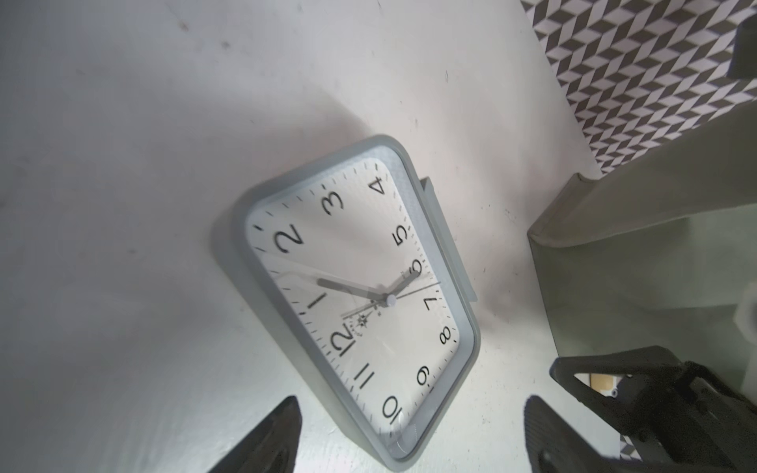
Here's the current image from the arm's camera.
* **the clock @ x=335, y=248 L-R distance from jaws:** Left by 2.8 cm
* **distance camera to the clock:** 13.5 cm
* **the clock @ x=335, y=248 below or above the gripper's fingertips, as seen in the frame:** Above
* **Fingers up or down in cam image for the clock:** Up
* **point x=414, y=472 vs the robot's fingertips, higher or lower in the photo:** Lower
